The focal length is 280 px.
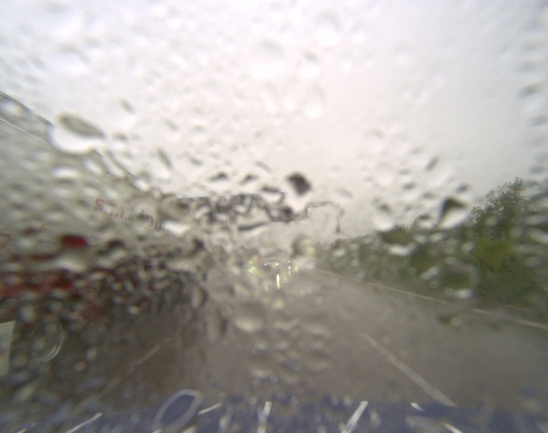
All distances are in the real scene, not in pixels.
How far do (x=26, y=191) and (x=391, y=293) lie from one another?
12.9m

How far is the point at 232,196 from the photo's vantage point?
37.0 m

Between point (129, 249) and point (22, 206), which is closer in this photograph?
point (22, 206)

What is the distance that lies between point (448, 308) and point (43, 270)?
38.9 ft

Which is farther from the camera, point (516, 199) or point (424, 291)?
point (516, 199)

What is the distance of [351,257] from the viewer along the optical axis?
27.6m

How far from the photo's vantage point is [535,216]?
32.7 metres

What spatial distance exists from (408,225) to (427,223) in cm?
6146

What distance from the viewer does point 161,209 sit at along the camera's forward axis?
931cm

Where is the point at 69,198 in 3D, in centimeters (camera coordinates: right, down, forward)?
(-325, -26, 452)

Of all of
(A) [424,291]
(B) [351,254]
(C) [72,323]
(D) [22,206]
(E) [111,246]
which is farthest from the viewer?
(B) [351,254]

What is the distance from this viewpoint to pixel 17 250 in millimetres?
3594

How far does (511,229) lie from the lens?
4219cm

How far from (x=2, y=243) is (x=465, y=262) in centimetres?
1203

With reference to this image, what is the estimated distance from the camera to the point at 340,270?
26471mm

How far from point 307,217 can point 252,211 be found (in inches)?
279

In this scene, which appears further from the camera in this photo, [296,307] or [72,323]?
[296,307]

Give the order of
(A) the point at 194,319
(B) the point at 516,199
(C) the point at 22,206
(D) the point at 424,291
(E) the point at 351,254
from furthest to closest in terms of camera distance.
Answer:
(B) the point at 516,199, (E) the point at 351,254, (D) the point at 424,291, (A) the point at 194,319, (C) the point at 22,206

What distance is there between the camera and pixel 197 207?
3669 centimetres

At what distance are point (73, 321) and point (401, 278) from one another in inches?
521

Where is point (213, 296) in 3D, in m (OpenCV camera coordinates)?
(-2.43, 3.20, 10.98)

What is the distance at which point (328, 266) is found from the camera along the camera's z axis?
32837 mm

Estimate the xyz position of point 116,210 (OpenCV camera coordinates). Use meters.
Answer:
(-3.28, -0.10, 5.89)
